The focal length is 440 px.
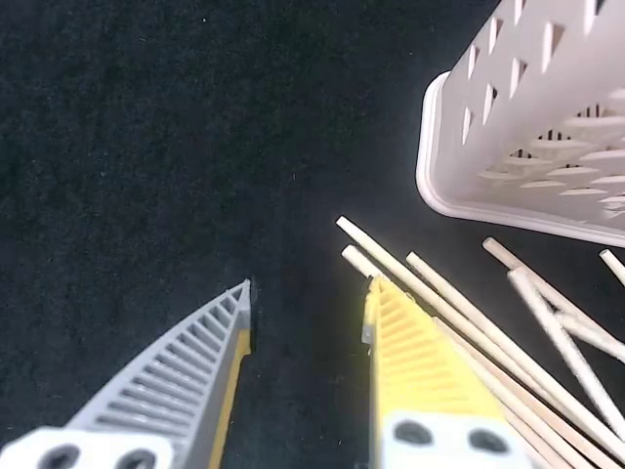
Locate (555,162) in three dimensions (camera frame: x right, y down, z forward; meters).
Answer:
(0.081, -0.021, 0.142)

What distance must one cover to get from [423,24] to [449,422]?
0.196 m

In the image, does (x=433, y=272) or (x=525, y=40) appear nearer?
(x=525, y=40)

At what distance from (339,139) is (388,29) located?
2.43 inches

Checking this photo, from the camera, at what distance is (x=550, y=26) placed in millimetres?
117

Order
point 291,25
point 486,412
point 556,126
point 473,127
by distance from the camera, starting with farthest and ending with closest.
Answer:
point 291,25
point 473,127
point 556,126
point 486,412

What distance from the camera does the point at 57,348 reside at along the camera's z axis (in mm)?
176

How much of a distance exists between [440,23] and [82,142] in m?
0.177

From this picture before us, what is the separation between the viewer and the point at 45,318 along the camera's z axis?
0.584 feet

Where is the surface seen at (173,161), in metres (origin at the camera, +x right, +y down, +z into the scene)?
(-0.056, -0.029, 0.195)

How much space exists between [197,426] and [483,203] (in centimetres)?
15.4

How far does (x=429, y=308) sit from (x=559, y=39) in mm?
113

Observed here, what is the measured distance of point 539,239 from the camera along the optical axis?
0.661 ft

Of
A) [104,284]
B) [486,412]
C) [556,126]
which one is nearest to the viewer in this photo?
[486,412]

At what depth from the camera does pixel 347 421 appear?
7.11 inches

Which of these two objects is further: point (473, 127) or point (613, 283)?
point (613, 283)

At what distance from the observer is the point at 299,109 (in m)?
0.204

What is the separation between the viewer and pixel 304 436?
0.178 metres

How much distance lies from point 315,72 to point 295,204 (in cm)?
6.4

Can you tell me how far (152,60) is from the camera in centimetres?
20.3

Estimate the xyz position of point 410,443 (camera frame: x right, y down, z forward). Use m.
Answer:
(0.019, 0.038, 0.078)

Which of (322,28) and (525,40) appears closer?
(525,40)

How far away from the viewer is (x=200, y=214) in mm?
192
